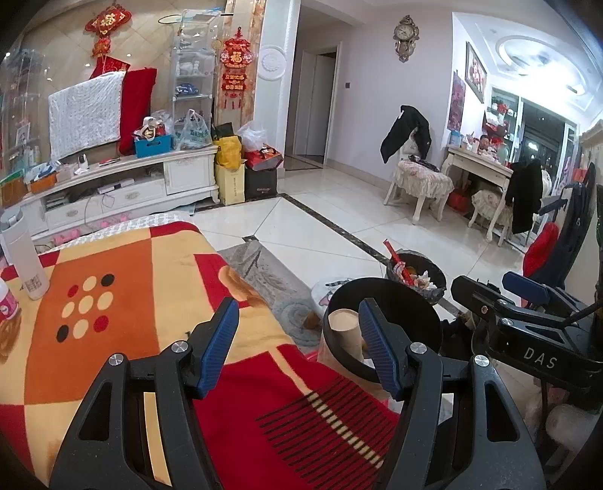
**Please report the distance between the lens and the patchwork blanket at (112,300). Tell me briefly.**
The camera is separated from the patchwork blanket at (112,300) by 0.26 meters.

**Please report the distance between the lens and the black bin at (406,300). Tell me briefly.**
The camera is separated from the black bin at (406,300) by 0.40 meters.

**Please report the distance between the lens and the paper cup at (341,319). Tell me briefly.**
The camera is separated from the paper cup at (341,319) by 0.34 meters.

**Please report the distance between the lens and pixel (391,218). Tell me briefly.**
The camera is separated from pixel (391,218) by 1.94 meters.

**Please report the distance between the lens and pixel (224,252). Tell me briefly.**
The camera is separated from pixel (224,252) by 1.25 meters.

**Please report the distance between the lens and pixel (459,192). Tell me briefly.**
The camera is separated from pixel (459,192) by 2.49 meters.

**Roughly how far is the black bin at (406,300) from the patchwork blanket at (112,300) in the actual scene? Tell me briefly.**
From the black bin at (406,300) to the patchwork blanket at (112,300) it is 0.51 meters.

